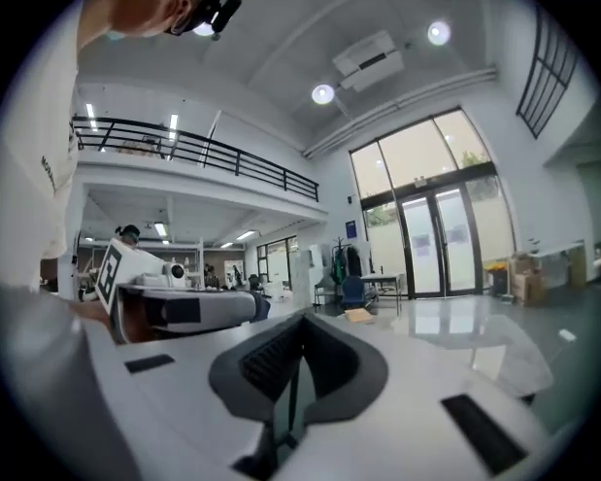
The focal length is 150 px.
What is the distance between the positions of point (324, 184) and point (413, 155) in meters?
2.688

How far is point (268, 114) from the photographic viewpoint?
3458 mm

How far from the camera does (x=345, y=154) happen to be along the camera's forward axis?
13.306 ft

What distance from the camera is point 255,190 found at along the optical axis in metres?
2.711

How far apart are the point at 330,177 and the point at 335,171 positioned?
0.239 meters

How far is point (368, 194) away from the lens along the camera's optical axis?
3696 millimetres

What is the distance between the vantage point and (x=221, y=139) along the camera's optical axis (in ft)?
8.658

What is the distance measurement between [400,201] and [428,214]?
2.449ft

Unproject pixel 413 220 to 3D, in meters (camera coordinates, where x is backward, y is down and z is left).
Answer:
(-2.959, -0.492, -2.703)

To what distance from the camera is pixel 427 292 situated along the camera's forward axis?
2614mm

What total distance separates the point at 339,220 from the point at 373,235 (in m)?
1.040

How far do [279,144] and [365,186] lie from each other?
111.48 inches

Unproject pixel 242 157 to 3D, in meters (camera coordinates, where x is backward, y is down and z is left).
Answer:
(-2.924, -1.855, 1.322)

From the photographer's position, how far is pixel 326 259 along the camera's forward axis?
4200 mm

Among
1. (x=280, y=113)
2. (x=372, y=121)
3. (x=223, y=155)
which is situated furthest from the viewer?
(x=280, y=113)

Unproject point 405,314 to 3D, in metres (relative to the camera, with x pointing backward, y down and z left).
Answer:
(-2.177, 1.378, -1.933)

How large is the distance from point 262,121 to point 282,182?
1845mm

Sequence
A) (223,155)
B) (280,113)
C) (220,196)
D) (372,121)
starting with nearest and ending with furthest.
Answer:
(220,196) → (223,155) → (372,121) → (280,113)

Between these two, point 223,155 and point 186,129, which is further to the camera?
point 186,129

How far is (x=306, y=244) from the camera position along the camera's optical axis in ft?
16.063

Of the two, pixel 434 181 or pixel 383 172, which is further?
pixel 383 172

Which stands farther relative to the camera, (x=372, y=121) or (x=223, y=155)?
(x=372, y=121)

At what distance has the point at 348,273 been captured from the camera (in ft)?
11.317
